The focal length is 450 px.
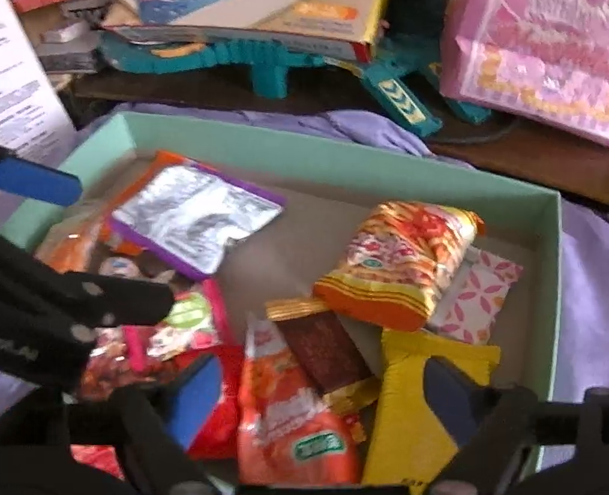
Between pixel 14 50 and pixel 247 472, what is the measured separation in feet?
2.15

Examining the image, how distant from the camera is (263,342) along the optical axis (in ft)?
0.84

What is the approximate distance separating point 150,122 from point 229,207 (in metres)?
0.13

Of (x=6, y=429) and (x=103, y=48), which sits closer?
(x=6, y=429)

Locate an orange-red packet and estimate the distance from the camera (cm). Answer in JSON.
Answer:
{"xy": [286, 417], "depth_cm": 22.3}

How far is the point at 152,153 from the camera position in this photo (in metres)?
0.41

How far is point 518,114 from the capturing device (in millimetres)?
397

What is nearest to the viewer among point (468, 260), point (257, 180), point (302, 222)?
point (468, 260)

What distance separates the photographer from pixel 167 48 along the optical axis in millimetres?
473

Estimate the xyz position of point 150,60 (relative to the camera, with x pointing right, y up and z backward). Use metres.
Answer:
(-0.178, 0.215, -0.461)

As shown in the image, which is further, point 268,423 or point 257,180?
point 257,180

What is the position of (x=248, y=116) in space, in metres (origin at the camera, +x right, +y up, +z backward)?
(-0.059, 0.135, -0.446)

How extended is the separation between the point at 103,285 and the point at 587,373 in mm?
275

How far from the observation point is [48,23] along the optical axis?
2.054 ft

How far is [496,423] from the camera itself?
0.07 m

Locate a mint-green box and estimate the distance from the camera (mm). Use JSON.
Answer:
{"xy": [340, 149], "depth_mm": 323}

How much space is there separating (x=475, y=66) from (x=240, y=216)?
0.820 ft

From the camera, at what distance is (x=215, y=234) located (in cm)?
30.8

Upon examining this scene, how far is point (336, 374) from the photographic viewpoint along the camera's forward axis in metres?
0.24
